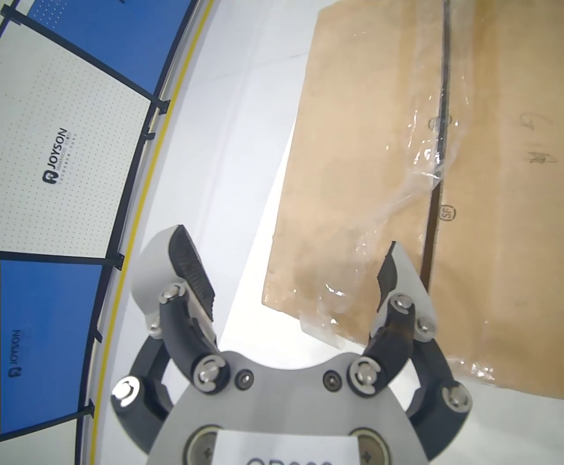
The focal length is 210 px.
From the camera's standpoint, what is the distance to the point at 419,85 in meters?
0.14

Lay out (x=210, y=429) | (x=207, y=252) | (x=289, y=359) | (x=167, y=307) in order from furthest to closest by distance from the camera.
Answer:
1. (x=207, y=252)
2. (x=289, y=359)
3. (x=167, y=307)
4. (x=210, y=429)

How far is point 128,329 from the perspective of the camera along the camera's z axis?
162.7 cm

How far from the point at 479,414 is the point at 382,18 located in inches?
16.38

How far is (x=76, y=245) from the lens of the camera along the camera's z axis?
5.119 ft

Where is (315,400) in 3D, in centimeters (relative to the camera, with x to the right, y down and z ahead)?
(0.7, 4.3, 5.2)

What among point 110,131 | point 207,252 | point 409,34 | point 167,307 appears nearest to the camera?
point 167,307

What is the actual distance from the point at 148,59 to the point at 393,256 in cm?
255.6

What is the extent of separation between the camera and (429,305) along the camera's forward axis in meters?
0.09

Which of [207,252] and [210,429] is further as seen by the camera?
[207,252]

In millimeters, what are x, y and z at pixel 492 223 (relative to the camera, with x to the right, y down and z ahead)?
(112, -5, 109)

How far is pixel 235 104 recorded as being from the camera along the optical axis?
1.43 meters

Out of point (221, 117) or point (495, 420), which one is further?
point (221, 117)

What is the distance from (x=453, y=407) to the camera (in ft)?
0.19

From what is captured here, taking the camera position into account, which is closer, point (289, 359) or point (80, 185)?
point (289, 359)

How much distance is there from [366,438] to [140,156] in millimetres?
2364

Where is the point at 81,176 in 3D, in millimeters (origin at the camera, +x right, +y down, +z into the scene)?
(-1578, -431, 1521)

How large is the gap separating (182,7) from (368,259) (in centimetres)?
292.6

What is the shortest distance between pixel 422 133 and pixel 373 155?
3.2 cm

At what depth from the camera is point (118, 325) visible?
67.05 inches

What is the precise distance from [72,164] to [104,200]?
0.33m

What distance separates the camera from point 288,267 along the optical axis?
0.575 ft

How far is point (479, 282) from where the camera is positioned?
0.354 feet
